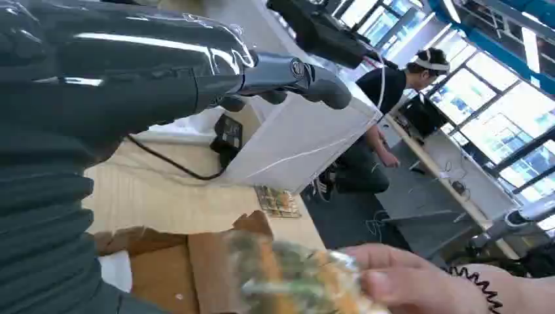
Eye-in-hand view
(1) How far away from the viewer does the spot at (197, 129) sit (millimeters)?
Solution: 502
